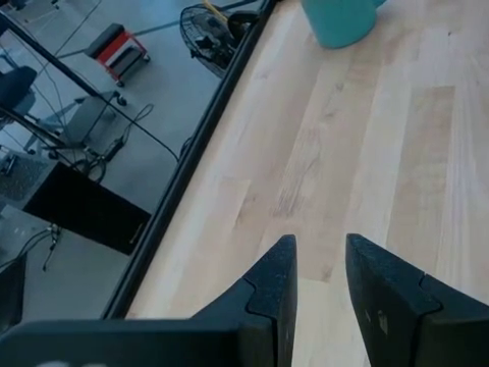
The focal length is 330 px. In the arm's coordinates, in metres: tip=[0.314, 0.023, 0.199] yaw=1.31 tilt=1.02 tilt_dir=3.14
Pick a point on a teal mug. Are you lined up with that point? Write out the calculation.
Teal mug: at (341, 21)
Where the gripper would land if it went straight down: (400, 349)
Gap right in the image ~ 0.004 m
Gap up in the image ~ 0.419 m
Image right, in the arm's axes = (cos(yaw), sin(yaw)) = (cos(1.31), sin(1.31)) = (0.258, 0.966)
Image up, in the arm's axes = (-sin(yaw), cos(yaw)) = (-0.966, 0.258)
Move = gap right * image right + gap up * image up = 0.004 * (0.258, 0.966) + 0.419 * (-0.966, 0.258) = (-0.404, 0.112) m
New position = tip + move = (0.314, 0.023) + (-0.404, 0.112) = (-0.090, 0.135) m
Length of the move = sqrt((-0.404)**2 + 0.112**2) = 0.419 m
Lined up (within 0.02 m)? 0.419 >= 0.02, so no
